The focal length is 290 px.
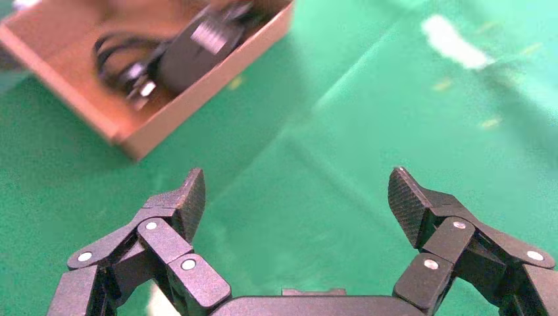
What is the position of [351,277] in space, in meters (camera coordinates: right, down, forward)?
(0.068, 0.110, 0.271)

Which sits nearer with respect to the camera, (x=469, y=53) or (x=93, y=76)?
(x=93, y=76)

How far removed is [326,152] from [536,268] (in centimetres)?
23.5

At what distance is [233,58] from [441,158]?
25.6cm

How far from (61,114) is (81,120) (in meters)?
0.023

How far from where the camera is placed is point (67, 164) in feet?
0.956

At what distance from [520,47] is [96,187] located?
0.553 m

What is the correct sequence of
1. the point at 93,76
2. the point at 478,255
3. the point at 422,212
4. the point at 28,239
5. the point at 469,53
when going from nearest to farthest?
1. the point at 478,255
2. the point at 422,212
3. the point at 28,239
4. the point at 93,76
5. the point at 469,53

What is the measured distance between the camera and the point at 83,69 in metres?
0.329

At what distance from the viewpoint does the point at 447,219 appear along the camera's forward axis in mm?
106

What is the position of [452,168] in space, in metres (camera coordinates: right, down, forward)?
(0.193, 0.008, 0.318)

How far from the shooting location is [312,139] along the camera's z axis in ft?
1.047

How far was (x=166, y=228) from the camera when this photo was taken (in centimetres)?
10.2

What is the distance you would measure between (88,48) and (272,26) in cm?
22.1

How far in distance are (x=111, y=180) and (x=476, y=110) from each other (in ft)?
1.387

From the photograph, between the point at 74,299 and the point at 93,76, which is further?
the point at 93,76

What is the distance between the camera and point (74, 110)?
0.306 m

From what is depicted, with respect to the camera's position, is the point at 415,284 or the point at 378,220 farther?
the point at 378,220

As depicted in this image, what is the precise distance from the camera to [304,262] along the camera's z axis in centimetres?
27.3

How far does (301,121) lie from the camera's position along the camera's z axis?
32.6 cm

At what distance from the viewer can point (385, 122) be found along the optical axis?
1.092 ft

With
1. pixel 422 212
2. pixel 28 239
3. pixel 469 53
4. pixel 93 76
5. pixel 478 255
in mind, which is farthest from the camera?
pixel 469 53

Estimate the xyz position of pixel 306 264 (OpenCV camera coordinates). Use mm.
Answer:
(25, 98, 272)
